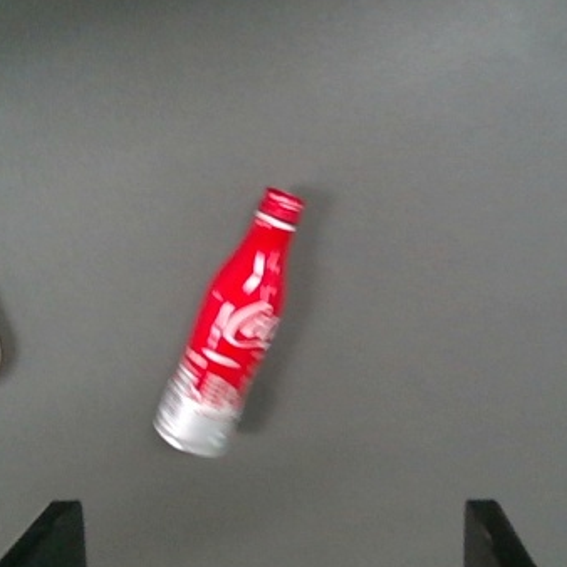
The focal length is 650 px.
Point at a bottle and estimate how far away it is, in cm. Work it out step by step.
Position in the image: (202, 406)
Edges: (183, 450), (289, 195)
Apparent size = sqrt((289 - 183)**2 + (450 - 195)**2) = 276 px
Actual size ~ 18.8 cm
Depth = focal length * actual size / apparent size = 650 * 18.8 / 276 = 44.3 cm
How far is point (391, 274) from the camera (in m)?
0.466
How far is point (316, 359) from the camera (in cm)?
47.9
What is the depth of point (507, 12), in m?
0.433
